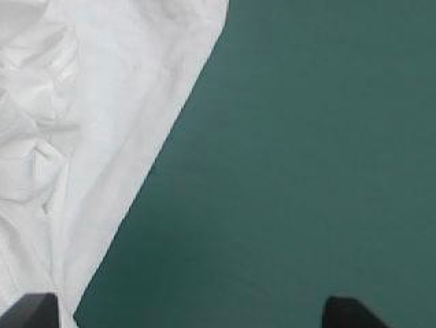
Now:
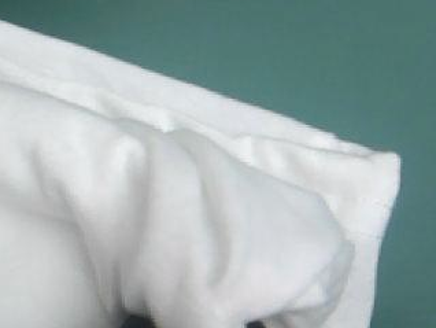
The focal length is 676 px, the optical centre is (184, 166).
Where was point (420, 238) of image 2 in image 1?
out of view
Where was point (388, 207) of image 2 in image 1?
out of view
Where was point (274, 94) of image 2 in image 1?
out of view
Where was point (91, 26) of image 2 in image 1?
out of view
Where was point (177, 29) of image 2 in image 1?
out of view
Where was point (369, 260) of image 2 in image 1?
out of view
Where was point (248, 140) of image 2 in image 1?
out of view
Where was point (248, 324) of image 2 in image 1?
on the gripper
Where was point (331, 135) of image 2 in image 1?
out of view
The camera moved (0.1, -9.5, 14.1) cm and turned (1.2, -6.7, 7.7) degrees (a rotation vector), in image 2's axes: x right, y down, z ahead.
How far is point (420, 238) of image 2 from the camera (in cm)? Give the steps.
In image 1: out of view, so can't triangulate
Estimated depth ≈ 16.4 cm
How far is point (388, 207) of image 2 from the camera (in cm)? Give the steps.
In image 1: out of view, so can't triangulate
Estimated depth ≈ 15.7 cm
